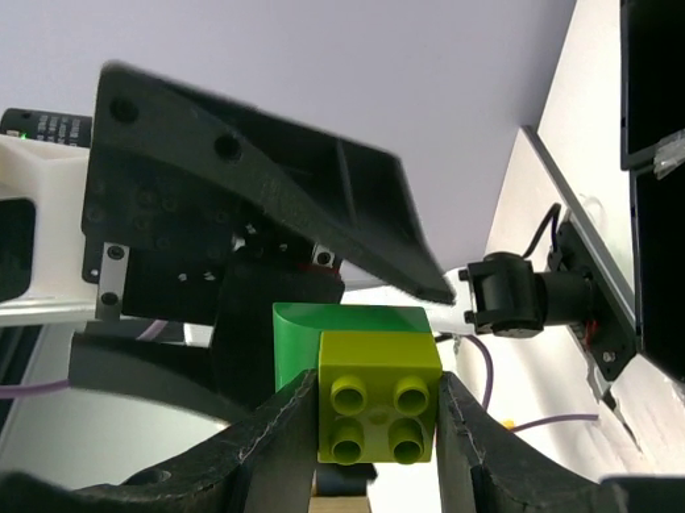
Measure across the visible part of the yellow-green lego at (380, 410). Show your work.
Physical span ≈ 3.6 cm
Edges: (380, 332), (380, 462)
Apparent span = 462 − 332 = 130 px
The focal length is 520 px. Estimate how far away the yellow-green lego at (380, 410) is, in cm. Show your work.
Distance = focal length × physical span ÷ apparent span = 520 × 3.6 ÷ 130 = 14.4 cm
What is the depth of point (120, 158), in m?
0.17
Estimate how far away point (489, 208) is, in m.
0.87
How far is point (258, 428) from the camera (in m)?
0.10
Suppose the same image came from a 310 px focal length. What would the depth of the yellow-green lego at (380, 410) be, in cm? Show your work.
Distance = focal length × physical span ÷ apparent span = 310 × 3.6 ÷ 130 = 8.6 cm
